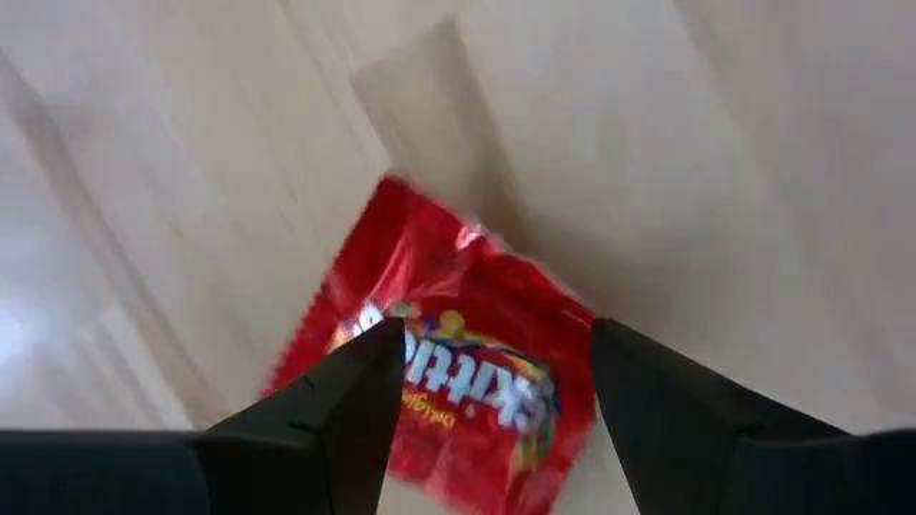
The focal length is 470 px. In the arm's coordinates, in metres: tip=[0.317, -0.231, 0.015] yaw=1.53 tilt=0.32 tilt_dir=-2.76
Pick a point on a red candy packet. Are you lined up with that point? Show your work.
Red candy packet: pixel (497, 408)
Spot straight below the gripper: (504, 339)
Error right in the image ≈ -0.001 m
Error up in the image ≈ -0.018 m
Image right, in the arm's axes = (cos(yaw), sin(yaw)) = (cos(1.53), sin(1.53)) = (0.041, 0.999)
Image up, in the arm's axes = (-sin(yaw), cos(yaw)) = (-0.999, 0.041)
Move = error right × image right + error up × image up = -0.001 × (0.041, 0.999) + (-0.018) × (-0.999, 0.041) = (0.018, -0.002) m
New position = tip + move = (0.317, -0.231) + (0.018, -0.002) = (0.335, -0.233) m
Length of the move = √(0.018² + (-0.002)²) = 0.018 m
Lined up (within 0.02 m)? 0.018 < 0.02, so yes
